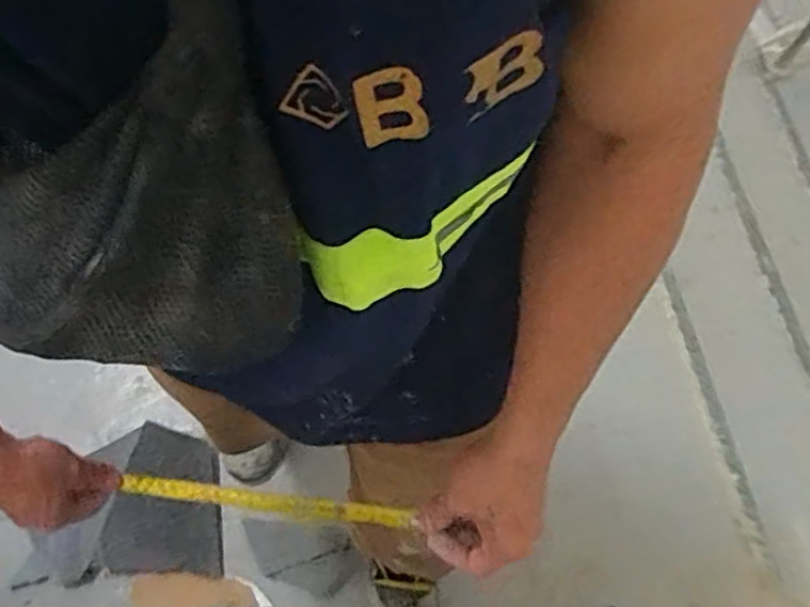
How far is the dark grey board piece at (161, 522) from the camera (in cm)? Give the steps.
Edges: (160, 424), (160, 573)
Actual span ~ 25.7 cm
Span in the image = 573 - 424 = 149 px
Focal length ~ 750 px
Depth = focal length * actual span / span in the image = 750 * 25.7 / 149 = 129.4 cm
